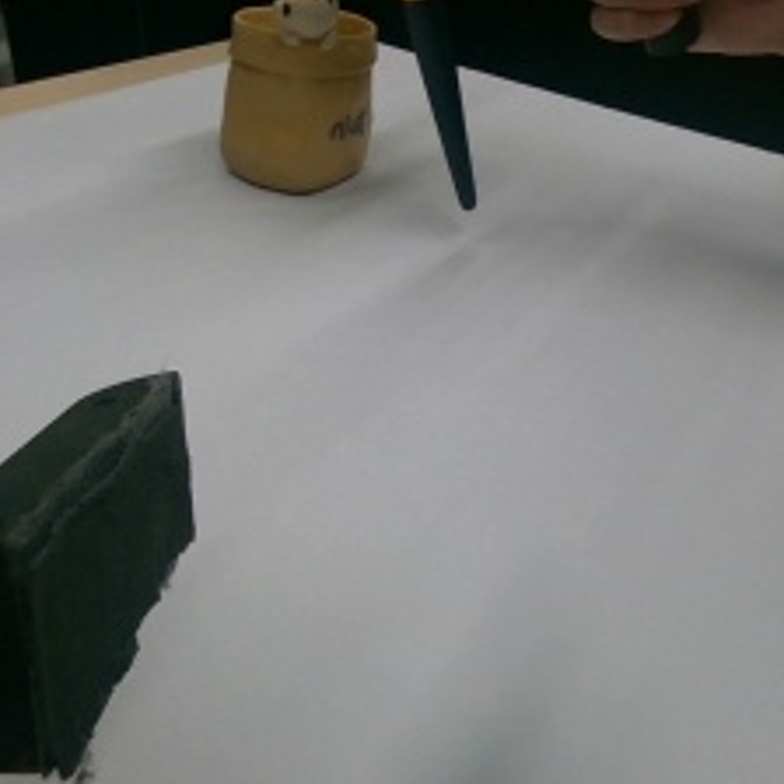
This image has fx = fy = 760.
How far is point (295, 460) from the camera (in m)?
0.25
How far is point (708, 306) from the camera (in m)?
0.36
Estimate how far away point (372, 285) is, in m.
0.34
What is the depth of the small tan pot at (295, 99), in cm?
36.7
